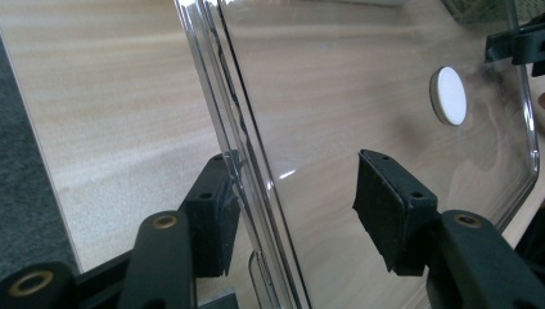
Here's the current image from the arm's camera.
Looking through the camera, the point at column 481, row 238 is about 5.9 centimetres away.
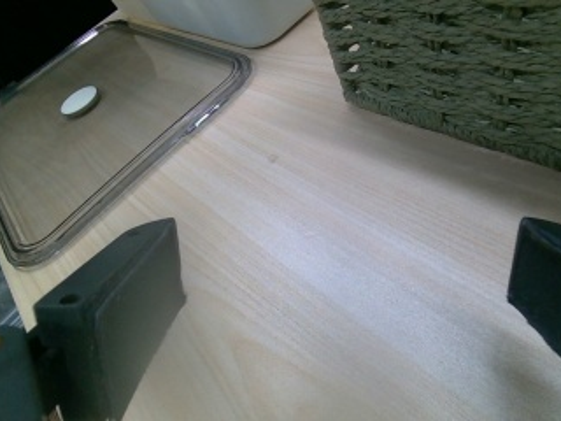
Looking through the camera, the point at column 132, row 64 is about 36.6 centimetres away.
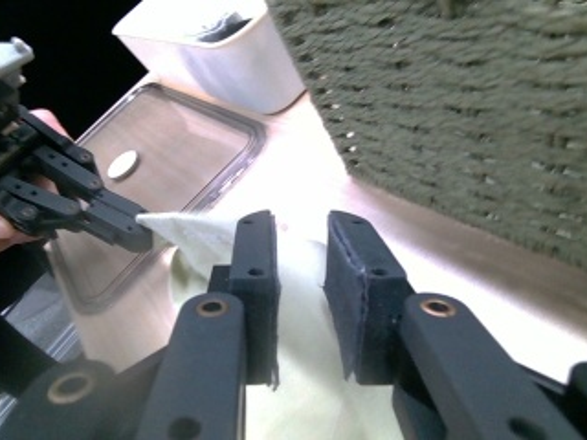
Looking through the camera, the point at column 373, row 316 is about 7.7 centimetres away.
